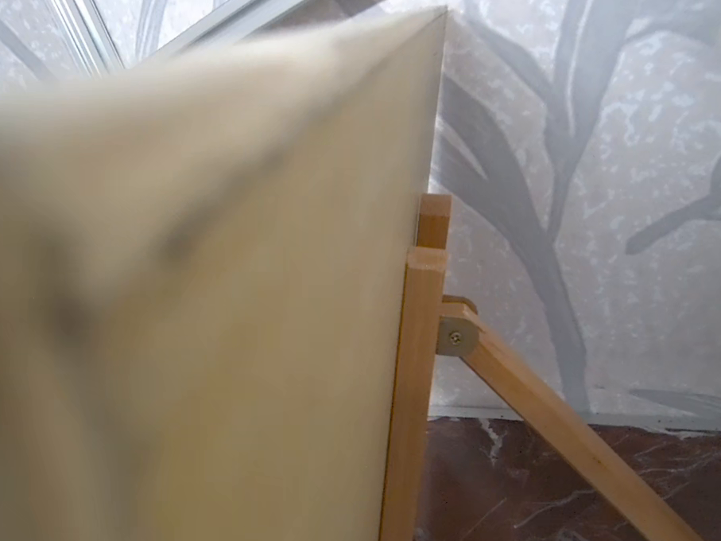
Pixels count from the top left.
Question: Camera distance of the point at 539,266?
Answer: 473 mm

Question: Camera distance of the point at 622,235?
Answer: 434 mm

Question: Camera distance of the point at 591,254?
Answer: 449 mm

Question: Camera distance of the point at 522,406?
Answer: 209 mm

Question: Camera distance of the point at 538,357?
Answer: 508 mm

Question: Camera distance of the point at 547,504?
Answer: 402 mm

